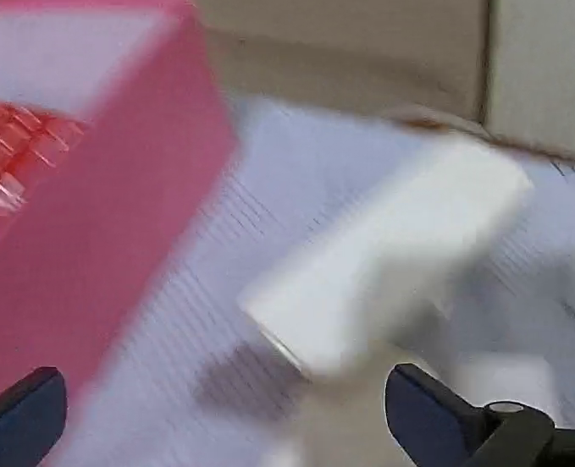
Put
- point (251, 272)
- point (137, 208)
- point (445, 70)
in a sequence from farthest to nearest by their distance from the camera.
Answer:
point (445, 70) > point (251, 272) > point (137, 208)

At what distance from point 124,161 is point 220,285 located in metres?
0.08

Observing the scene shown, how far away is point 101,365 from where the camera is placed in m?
0.26

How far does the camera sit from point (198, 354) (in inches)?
10.51

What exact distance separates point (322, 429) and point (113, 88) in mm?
154

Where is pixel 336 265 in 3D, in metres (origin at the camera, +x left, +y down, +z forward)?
(-0.019, 0.012, 0.236)

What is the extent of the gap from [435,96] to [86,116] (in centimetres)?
55.5

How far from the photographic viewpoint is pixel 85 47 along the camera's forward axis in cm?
34.3

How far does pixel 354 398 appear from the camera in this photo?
23.7 centimetres

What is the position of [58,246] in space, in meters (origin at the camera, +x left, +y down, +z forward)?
(0.083, 0.005, 0.216)

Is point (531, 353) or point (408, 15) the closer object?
point (531, 353)

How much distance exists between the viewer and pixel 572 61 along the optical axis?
1.853ft

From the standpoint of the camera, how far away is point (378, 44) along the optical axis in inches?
26.88

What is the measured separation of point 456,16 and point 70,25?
426 mm

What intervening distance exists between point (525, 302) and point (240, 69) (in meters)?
0.61

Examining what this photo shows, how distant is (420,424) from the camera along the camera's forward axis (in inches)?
4.44

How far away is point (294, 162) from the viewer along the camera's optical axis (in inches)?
13.52

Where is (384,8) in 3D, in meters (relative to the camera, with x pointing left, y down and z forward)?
(-0.109, -0.242, 0.644)

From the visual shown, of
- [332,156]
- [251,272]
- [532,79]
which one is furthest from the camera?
[532,79]

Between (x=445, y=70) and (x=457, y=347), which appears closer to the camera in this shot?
(x=457, y=347)

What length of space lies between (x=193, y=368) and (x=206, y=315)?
27mm

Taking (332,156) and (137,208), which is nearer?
(137,208)

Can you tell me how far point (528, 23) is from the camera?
0.56 m
